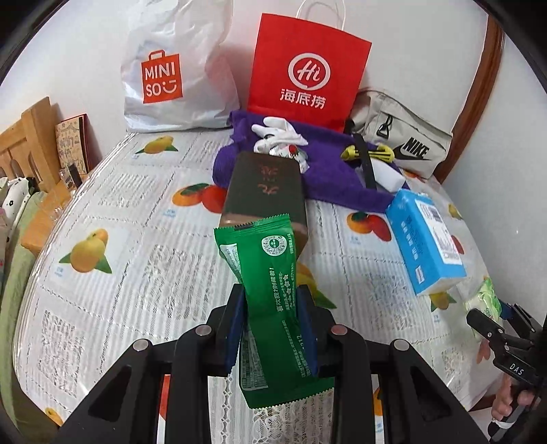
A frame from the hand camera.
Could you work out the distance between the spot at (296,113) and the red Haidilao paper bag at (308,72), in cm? Approximately 10.2 cm.
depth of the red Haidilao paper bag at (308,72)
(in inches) Approximately 12.6 in.
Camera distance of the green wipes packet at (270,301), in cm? Approximately 11.0 cm.
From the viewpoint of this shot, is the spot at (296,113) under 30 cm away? Nope.
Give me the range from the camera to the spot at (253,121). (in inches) Approximately 15.0 in.
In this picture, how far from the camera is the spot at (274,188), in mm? Approximately 206 mm.
